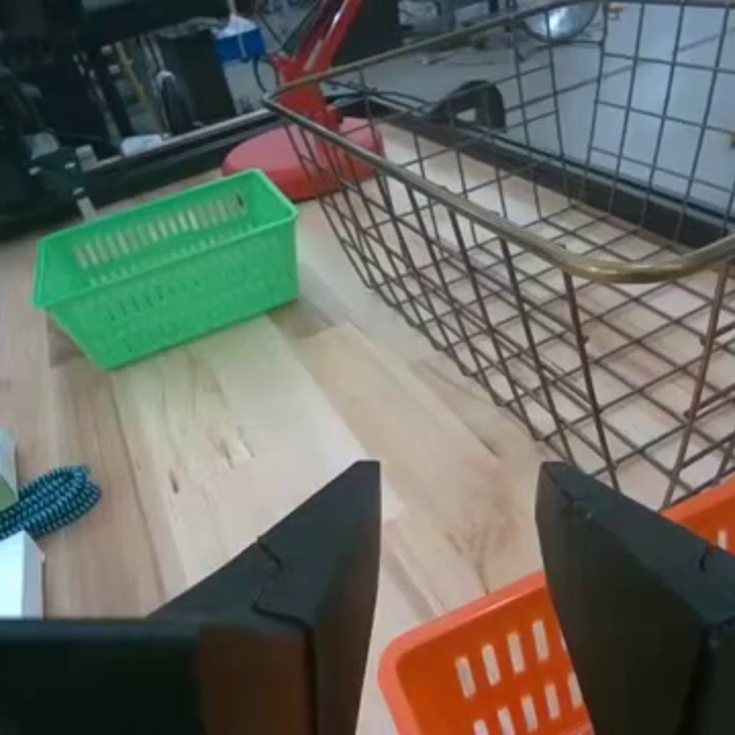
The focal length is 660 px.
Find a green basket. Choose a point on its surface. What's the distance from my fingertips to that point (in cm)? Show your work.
Where the fingertips would meet: pixel (463, 485), depth ≈ 10.9 cm
Green basket: pixel (172, 268), depth ≈ 36.8 cm
Ahead = object depth - fingertip depth = 36.8 - 10.9 = 25.9 cm
Right of the fingertips ≈ -13.7 cm
Down from the fingertips ≈ -7.7 cm
Distance = √(ahead² + right² + down²) = √(25.9² + (-13.7)² + (-7.7)²) = 30.3 cm
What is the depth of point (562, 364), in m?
0.32
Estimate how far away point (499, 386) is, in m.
0.32
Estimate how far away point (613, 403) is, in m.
0.29
